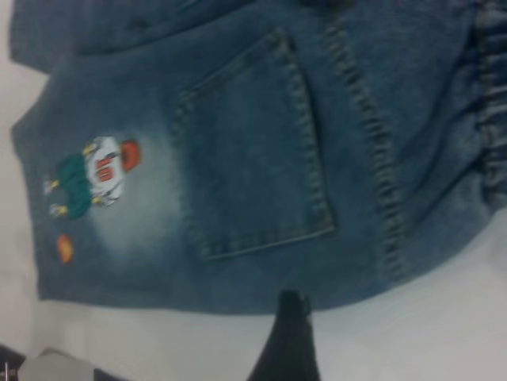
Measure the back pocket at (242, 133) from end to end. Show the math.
Real span: about 12.3 cm
Edge pixels: (229, 63), (265, 247)
Apparent span = sqrt((265 - 229)^2 + (247 - 63)^2) = 187 px
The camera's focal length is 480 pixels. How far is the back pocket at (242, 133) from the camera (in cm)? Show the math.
Distance = focal length * real span / apparent span = 480 * 12.3 / 187 = 31.6 cm
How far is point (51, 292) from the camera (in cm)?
54.1
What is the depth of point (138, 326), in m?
0.436
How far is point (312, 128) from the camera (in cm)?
28.0
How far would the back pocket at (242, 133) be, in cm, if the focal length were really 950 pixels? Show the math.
Distance = focal length * real span / apparent span = 950 * 12.3 / 187 = 62.5 cm
